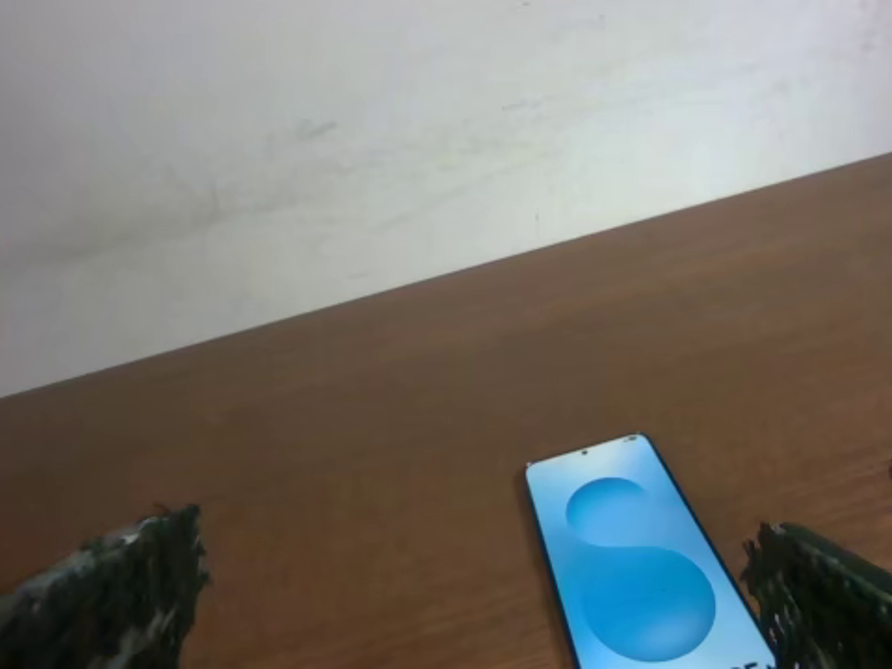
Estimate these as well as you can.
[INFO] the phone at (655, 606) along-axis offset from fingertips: 0.113 m
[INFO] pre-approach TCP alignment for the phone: right 0.073 m, then down 0.149 m
